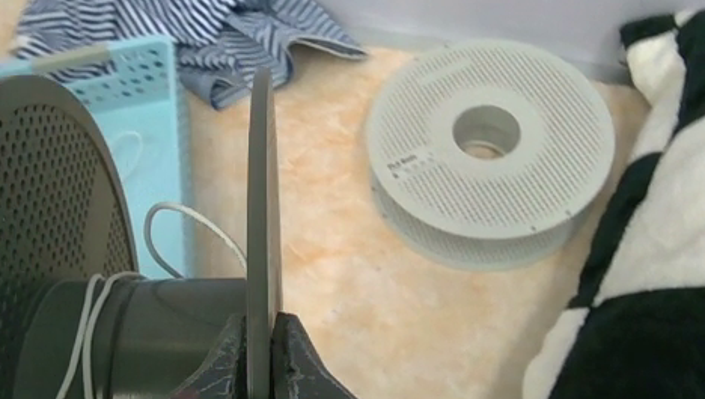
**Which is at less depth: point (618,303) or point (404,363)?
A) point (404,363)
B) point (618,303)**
B)

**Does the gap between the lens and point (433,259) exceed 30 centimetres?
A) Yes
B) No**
A)

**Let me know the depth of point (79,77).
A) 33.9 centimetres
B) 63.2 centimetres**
B)

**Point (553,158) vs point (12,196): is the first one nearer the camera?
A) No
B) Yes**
A)

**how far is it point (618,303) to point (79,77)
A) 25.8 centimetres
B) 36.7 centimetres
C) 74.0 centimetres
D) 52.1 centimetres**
D)

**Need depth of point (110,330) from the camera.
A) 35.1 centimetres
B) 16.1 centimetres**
B)

